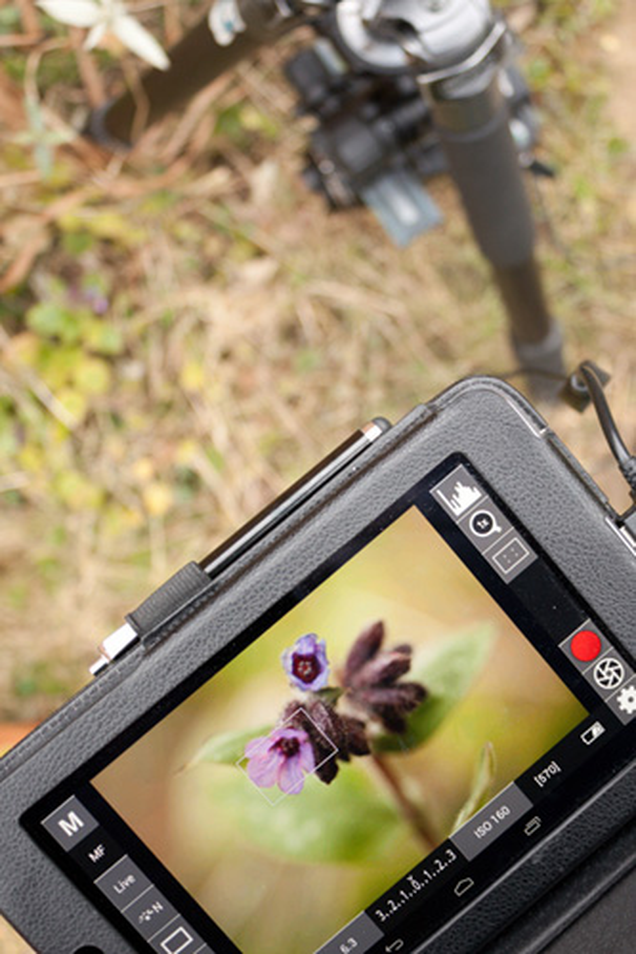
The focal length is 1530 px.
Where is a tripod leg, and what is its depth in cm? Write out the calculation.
Position in the image: (503, 222)
Opposite edges: (465, 96), (552, 394)
Span in pixels = √((552 − 465)² + (394 − 96)²) = 310 px
Actual span ≈ 15.0 cm
Depth = focal length × actual span ÷ span in pixels = 1530 × 15.0 ÷ 310 = 74.0 cm
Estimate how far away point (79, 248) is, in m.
0.94
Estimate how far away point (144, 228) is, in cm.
94.8
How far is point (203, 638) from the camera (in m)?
0.58
